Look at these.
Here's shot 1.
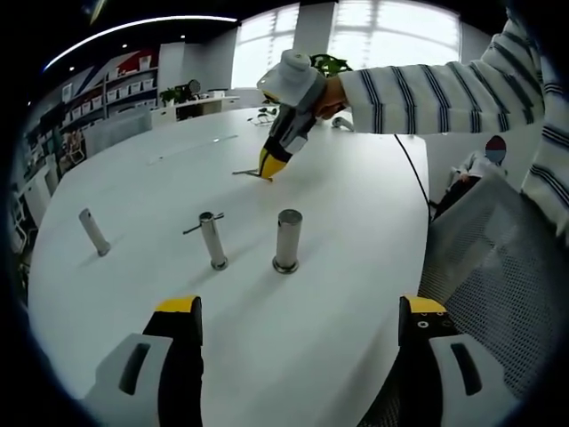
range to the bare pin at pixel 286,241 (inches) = 6.2
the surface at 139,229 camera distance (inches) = 7.6
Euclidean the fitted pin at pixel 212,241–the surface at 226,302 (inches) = 2.2
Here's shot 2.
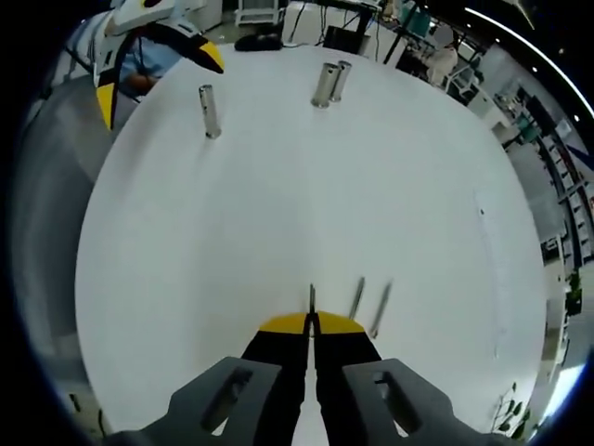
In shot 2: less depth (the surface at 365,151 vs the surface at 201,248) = surface at 201,248
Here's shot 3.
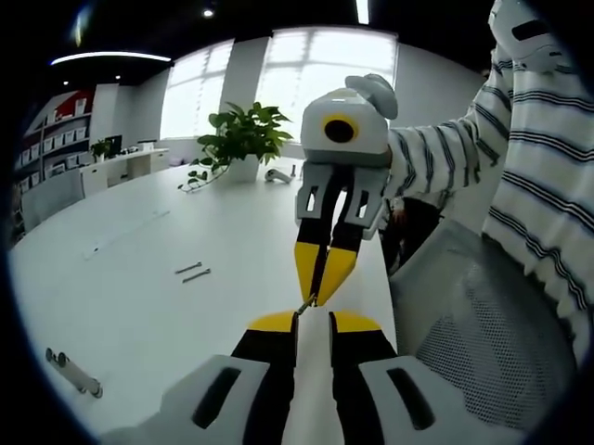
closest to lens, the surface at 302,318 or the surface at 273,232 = surface at 302,318
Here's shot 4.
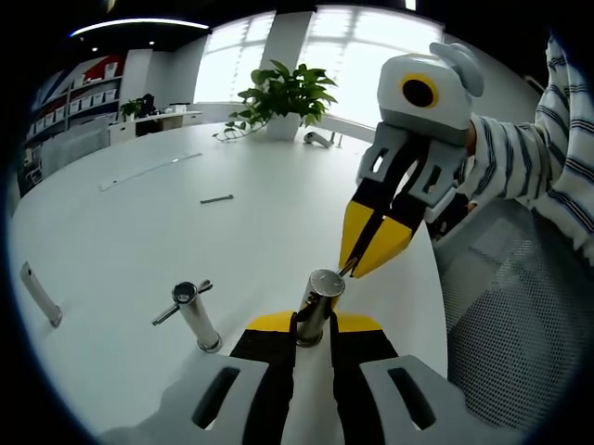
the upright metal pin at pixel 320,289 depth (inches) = 3.9
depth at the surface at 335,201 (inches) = 13.8
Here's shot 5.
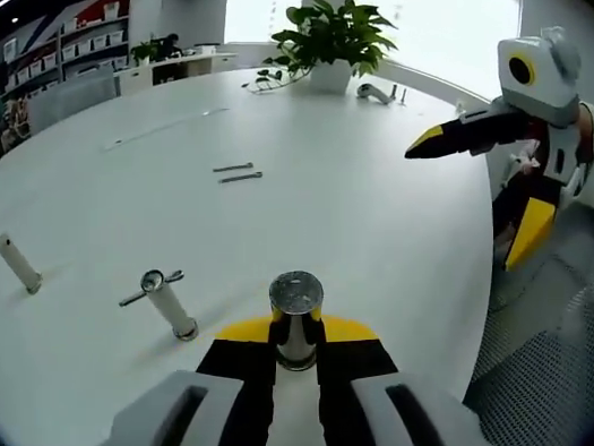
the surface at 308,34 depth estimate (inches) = 23.5
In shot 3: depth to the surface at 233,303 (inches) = 9.5
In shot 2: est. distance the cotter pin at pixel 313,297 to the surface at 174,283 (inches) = 4.5
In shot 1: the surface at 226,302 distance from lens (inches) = 5.8
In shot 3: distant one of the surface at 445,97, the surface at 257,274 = surface at 445,97
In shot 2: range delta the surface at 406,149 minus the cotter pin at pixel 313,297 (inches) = 3.7
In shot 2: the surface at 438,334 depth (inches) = 6.0
